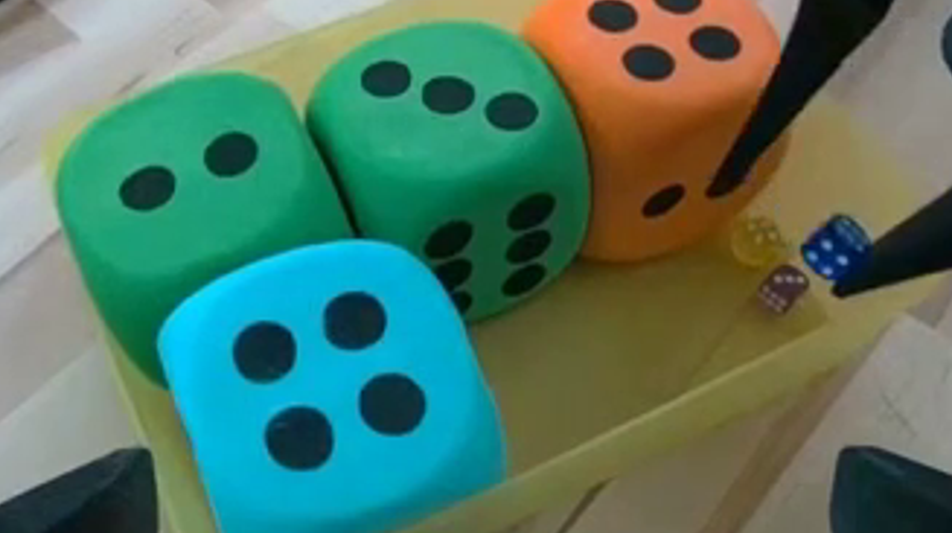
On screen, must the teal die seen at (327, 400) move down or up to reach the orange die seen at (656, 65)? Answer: Up.
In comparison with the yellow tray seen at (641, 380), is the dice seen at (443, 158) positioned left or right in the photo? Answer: Left.
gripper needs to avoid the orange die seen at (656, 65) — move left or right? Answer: Left.
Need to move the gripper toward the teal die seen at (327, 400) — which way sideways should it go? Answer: Left.
